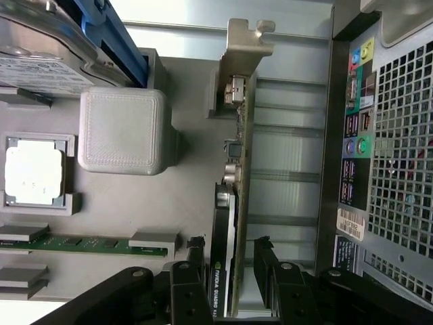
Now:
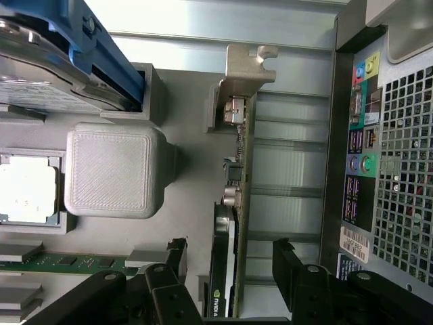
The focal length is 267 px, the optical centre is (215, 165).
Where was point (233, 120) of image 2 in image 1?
[233, 99]
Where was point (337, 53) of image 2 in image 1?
[333, 41]
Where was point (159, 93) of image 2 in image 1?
[162, 79]
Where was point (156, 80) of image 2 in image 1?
[159, 66]
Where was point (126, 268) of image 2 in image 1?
[130, 248]
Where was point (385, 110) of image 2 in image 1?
[379, 93]
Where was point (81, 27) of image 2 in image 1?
[93, 0]
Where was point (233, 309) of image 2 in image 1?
[233, 283]
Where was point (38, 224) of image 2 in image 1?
[44, 206]
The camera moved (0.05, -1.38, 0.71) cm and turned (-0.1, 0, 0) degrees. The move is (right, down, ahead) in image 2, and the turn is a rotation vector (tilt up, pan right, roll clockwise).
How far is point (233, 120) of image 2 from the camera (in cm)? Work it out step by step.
In image 1: (233, 99)
Lens distortion: small
Without the rotation = (233, 99) rotated by (0.1, 0, 0) degrees = (233, 99)
Parallax in y = 99 - 120 = -21 px
Pixels from centre = 99 - 165 = -66 px
Depth = (focal length * move down - pixels from centre * move ahead) / parallax = (267 * (-1.38) - (-66) * 0.71) / (-21) = (-368.46 - (-46.86)) / (-21) = -321.6 / (-21) = 15.3 cm
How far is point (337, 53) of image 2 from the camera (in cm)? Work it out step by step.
In image 1: (333, 41)
Lens distortion: small
Without the rotation = (333, 41) rotated by (0.1, 0, 0) degrees = (333, 40)
Parallax in y = 40 - 53 = -13 px
Pixels from centre = 40 - 165 = -125 px
Depth = (focal length * move down - pixels from centre * move ahead) / parallax = (267 * (-1.38) - (-125) * 0.71) / (-13) = (-368.46 - (-88.75)) / (-13) = -279.71 / (-13) = 21.5 cm
